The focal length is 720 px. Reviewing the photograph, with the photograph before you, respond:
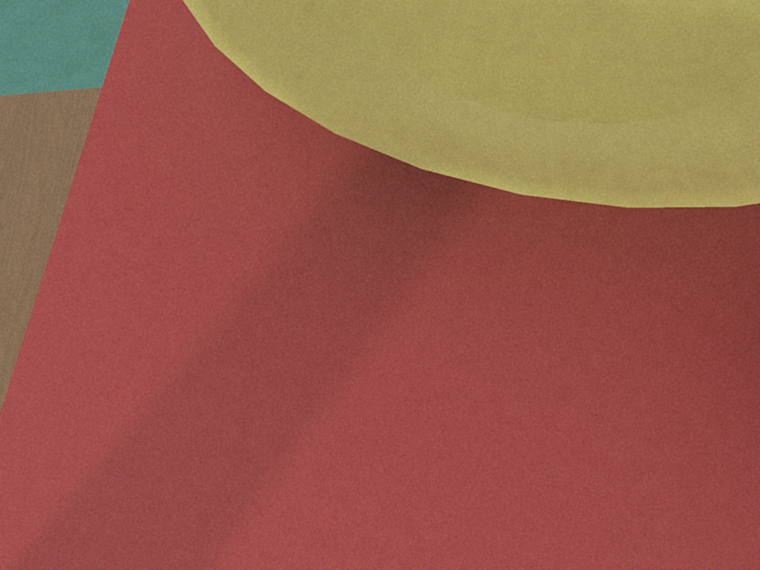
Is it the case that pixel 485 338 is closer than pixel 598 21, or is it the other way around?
pixel 485 338

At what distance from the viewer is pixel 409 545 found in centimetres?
9.0

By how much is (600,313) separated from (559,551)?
0.036 meters

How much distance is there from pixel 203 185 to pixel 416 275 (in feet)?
0.134

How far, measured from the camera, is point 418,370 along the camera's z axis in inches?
4.06

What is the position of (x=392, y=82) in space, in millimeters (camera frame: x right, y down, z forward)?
(2, -35, 125)

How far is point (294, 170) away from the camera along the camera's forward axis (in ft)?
0.410

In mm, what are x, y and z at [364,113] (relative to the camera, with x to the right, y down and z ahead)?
(-2, -25, 105)

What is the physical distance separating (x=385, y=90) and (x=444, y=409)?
0.054 metres

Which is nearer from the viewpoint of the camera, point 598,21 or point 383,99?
point 383,99

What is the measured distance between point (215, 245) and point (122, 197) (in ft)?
0.066

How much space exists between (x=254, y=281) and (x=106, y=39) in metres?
1.765

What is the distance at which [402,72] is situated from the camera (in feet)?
0.427

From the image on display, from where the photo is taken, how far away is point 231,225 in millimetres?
118

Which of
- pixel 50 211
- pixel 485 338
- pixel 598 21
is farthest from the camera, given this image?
pixel 50 211

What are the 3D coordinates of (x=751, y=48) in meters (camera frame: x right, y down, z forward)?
(0.070, -0.044, 0.135)

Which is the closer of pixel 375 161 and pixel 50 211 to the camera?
pixel 375 161

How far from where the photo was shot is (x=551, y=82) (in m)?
0.131

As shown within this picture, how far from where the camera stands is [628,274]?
0.112 m

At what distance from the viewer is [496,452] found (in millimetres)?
96

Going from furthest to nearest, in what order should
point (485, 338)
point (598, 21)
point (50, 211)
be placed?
1. point (50, 211)
2. point (598, 21)
3. point (485, 338)

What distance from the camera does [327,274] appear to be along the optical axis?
0.113 meters

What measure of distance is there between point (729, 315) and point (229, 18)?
90mm
